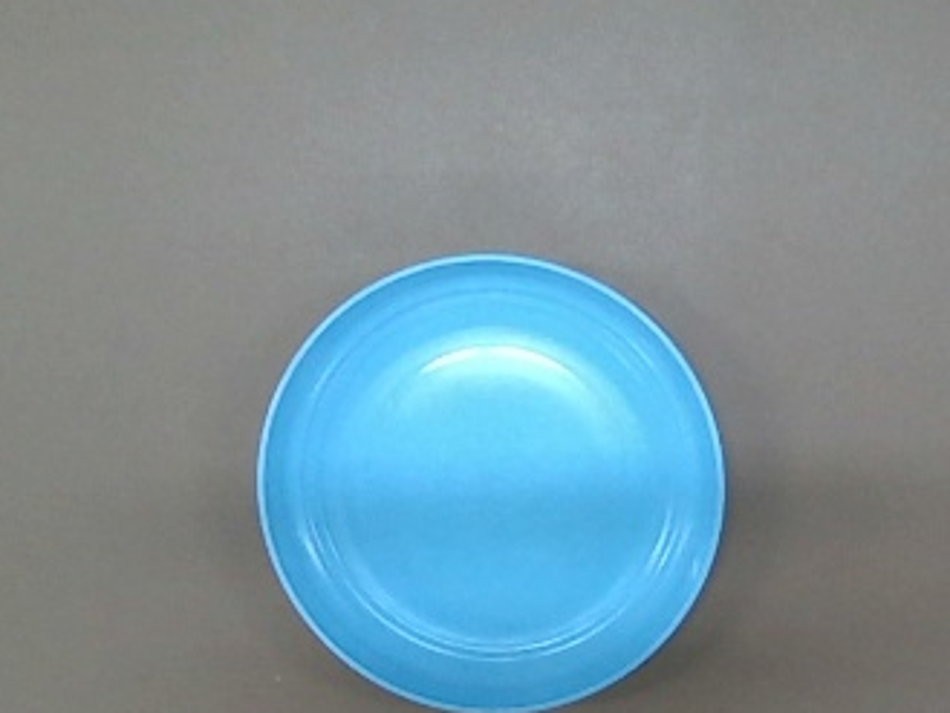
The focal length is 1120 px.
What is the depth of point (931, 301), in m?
0.48
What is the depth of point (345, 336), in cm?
47.4
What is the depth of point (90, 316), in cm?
49.2
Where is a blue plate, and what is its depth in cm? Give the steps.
Pixel: (492, 486)
Edge pixels: (326, 320), (655, 649)
Span in the image = sqrt((655 - 326)^2 + (649 - 320)^2) = 465 px
True span ≈ 19.7 cm
Depth = focal length * true span / span in the image = 1120 * 19.7 / 465 = 47.4 cm
